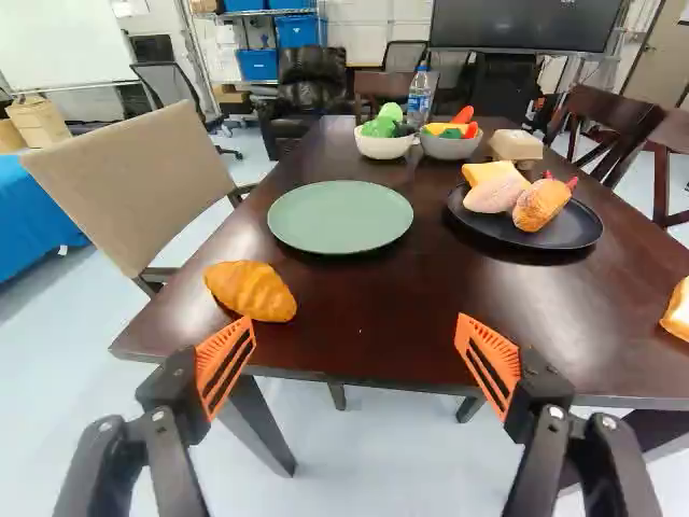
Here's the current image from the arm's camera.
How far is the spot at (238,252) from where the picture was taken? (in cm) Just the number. 40.1
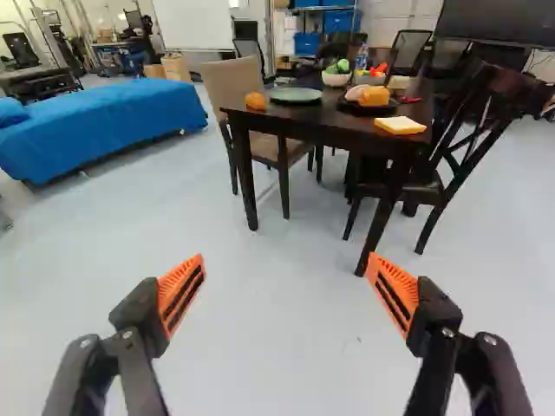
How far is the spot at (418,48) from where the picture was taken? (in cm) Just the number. 288.3
